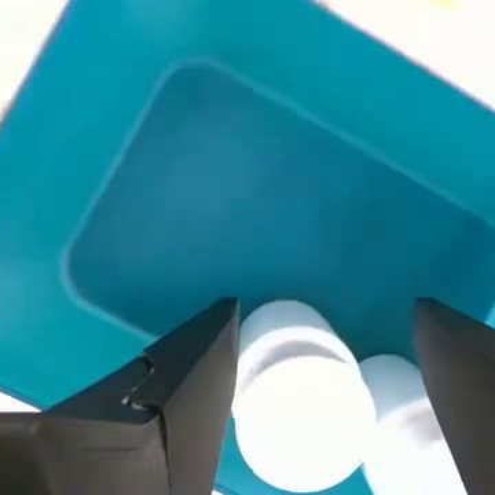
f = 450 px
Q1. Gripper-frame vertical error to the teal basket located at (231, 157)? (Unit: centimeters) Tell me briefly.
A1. Move the gripper 2.6 centimeters up.

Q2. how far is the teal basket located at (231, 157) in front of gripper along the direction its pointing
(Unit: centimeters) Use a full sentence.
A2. To be level with the teal basket located at (231, 157), the gripper must still advance 8.4 centimeters.

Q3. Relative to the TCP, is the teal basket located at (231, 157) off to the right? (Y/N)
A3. N.

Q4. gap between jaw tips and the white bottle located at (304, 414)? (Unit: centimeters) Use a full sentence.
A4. The straight-line distance between the gripper tips and the white bottle located at (304, 414) is 2.5 centimeters.

